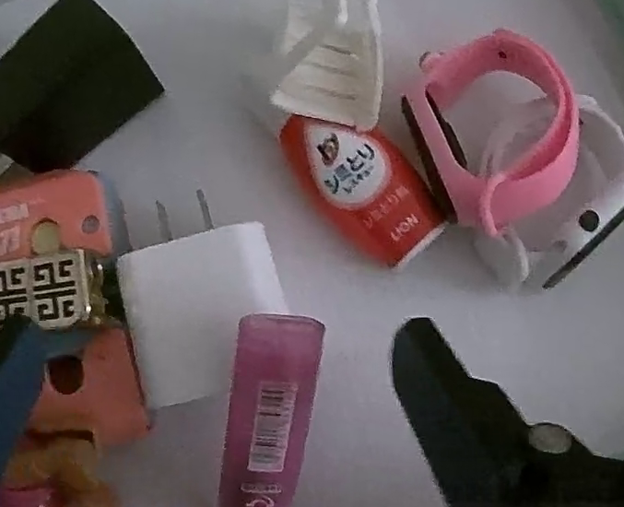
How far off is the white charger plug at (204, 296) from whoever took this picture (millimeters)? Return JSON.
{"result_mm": 140}
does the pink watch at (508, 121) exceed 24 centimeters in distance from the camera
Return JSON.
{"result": false}
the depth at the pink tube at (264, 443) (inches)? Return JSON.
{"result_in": 5.1}
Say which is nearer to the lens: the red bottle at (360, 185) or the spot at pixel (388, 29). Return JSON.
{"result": "red bottle at (360, 185)"}
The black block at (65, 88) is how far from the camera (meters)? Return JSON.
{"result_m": 0.142}
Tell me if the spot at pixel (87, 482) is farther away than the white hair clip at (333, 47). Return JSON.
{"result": false}
